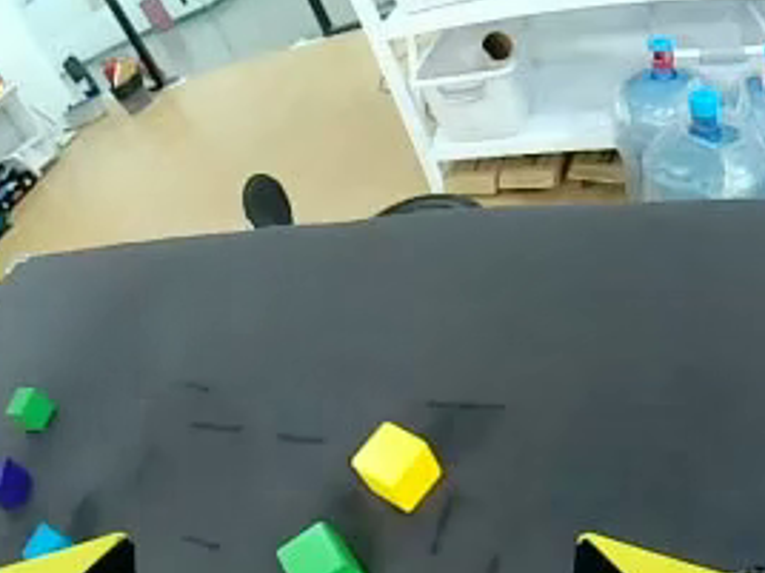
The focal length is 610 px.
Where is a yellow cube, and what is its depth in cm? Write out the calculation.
Pixel: (398, 466)
Opposite edges: (370, 436), (426, 493)
Size in pixels = sqrt((426 - 370)**2 + (493 - 436)**2) = 80 px
Real size ~ 4.2 cm
Distance = focal length * real size / size in pixels = 610 * 4.2 / 80 = 32.0 cm
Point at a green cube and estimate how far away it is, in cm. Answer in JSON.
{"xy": [321, 568], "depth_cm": 27.5}
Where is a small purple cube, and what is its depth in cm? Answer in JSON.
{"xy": [4, 480], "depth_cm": 42.2}
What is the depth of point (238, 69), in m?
3.651
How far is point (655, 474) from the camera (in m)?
0.272
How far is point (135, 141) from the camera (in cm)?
353.0
